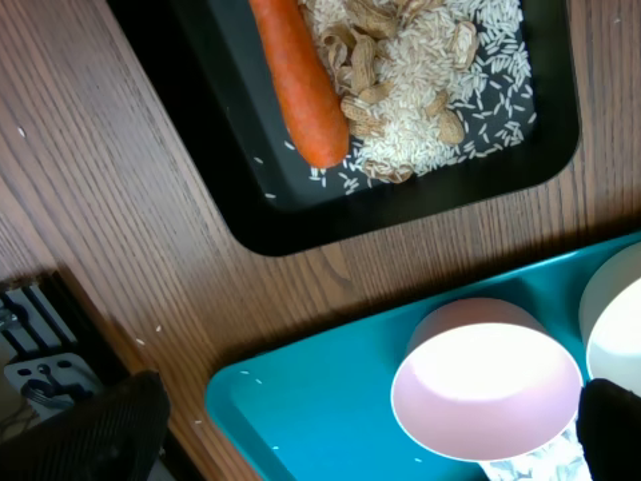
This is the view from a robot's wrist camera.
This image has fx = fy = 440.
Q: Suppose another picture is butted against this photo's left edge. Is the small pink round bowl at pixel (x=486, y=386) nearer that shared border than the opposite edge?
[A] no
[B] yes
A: A
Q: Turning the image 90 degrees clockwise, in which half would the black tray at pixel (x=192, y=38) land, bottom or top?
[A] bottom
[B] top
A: B
